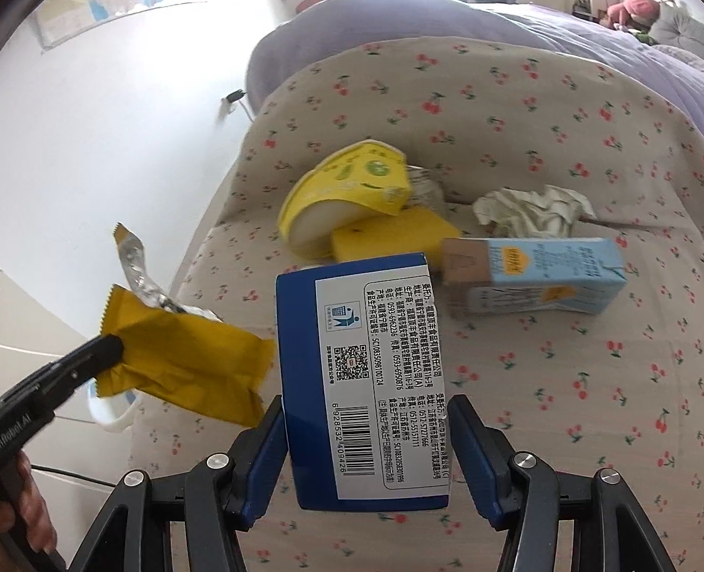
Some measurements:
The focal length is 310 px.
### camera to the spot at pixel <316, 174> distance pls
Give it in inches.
9.6 in.

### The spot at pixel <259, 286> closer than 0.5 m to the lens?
Yes.

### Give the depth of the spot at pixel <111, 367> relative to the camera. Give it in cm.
14.2 cm.

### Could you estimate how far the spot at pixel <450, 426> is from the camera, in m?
0.093 m.

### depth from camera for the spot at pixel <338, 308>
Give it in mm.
104 mm.

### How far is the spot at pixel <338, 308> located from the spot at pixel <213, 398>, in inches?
4.1 in.

